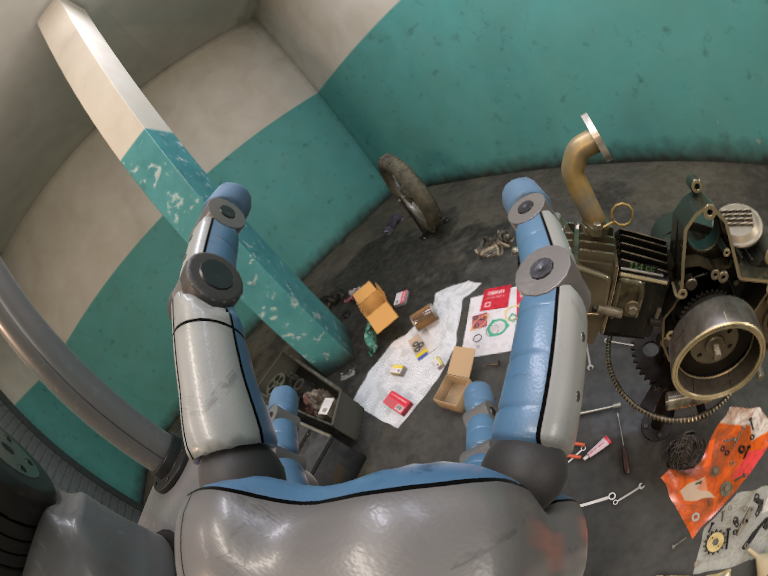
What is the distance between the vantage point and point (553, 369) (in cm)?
4.6

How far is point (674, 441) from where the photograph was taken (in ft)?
1.35

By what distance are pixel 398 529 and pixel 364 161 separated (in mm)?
3427

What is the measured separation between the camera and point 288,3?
1784 mm

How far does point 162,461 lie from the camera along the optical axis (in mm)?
220

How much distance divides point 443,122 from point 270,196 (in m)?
1.73

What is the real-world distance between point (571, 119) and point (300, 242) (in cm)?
255.7

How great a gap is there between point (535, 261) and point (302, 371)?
5.855 ft

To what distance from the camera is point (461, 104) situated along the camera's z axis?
70.28 inches

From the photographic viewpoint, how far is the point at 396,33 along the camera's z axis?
158.0 centimetres

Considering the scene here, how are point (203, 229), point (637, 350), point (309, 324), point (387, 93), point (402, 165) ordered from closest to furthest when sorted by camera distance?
point (203, 229) → point (637, 350) → point (309, 324) → point (402, 165) → point (387, 93)

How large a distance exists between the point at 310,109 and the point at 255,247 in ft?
7.37

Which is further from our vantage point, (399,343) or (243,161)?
(243,161)

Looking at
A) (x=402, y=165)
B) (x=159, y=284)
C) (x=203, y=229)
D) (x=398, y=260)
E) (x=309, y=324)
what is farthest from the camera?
(x=159, y=284)

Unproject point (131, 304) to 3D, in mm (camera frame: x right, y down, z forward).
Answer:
(-2379, 155, 2165)

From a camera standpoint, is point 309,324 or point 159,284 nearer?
point 309,324

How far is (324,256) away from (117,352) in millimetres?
2417

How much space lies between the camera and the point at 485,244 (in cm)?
150.6

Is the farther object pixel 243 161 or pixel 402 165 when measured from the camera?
pixel 243 161

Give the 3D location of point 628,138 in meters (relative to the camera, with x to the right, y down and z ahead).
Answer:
(1.302, -0.796, 1.105)

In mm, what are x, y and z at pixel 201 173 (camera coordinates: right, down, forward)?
(-855, -536, 1175)

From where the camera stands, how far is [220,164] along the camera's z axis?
2414 millimetres

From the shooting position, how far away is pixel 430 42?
58.99 inches
